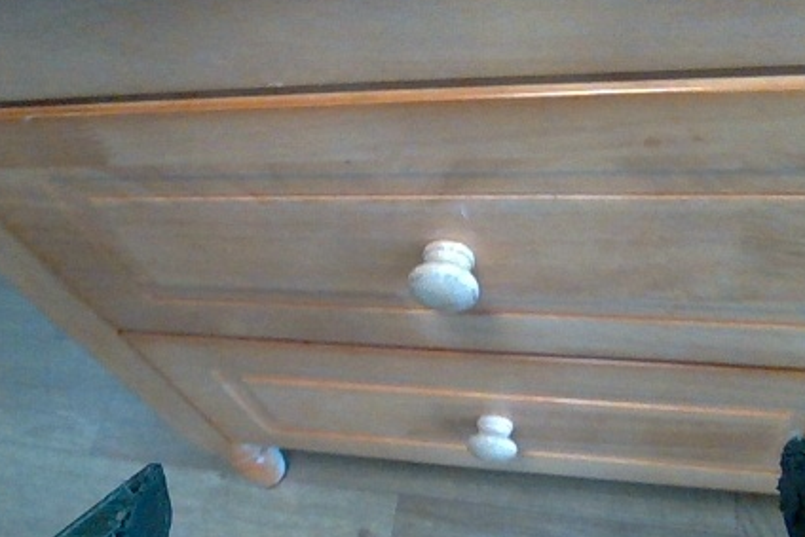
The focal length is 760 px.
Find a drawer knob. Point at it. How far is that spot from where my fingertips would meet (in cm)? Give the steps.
Where the fingertips would meet: pixel (461, 484), depth ≈ 10.0 cm
Drawer knob: pixel (445, 285), depth ≈ 26.5 cm
Ahead = object depth − fingertip depth = 26.5 − 10.0 = 16.5 cm
Right of the fingertips ≈ 0.7 cm
Down from the fingertips ≈ -3.3 cm
Total distance = √(ahead² + right² + down²) = √(16.5² + 0.7² + (-3.3)²) = 16.8 cm
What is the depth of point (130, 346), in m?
0.39
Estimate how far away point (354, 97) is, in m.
0.22
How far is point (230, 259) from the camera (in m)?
0.30
